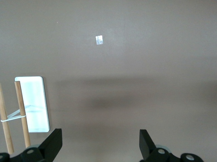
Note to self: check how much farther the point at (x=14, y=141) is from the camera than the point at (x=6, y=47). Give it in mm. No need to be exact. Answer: 82
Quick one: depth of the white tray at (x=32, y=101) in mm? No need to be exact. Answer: 528
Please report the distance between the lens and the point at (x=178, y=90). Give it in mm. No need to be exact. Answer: 512
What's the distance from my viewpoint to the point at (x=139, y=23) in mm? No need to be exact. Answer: 463
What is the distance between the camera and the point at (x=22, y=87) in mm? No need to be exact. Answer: 516
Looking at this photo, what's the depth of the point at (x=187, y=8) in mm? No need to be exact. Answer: 451
